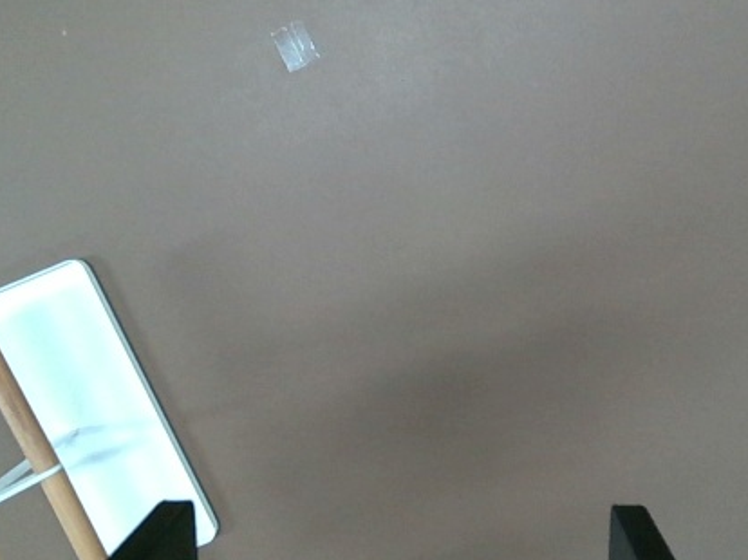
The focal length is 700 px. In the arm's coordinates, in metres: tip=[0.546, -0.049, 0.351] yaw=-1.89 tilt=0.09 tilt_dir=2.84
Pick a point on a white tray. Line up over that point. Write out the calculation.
White tray: pixel (93, 391)
Spot straight below the gripper: (435, 251)
Offset right in the image ≈ -0.262 m
Offset up in the image ≈ -0.101 m
Image right, in the arm's axes = (cos(yaw), sin(yaw)) = (cos(-1.89), sin(-1.89)) = (-0.314, -0.949)
Image up, in the arm's axes = (-sin(yaw), cos(yaw)) = (0.949, -0.314)
Move = offset right * image right + offset up * image up = -0.262 * (-0.314, -0.949) + (-0.101) * (0.949, -0.314) = (-0.014, 0.280) m
Target = tip + move = (0.546, -0.049) + (-0.014, 0.280) = (0.532, 0.231) m
Length of the move = sqrt((-0.014)^2 + 0.280^2) = 0.280 m
Lined up already (within 0.02 m)? 0.280 >= 0.02, so no
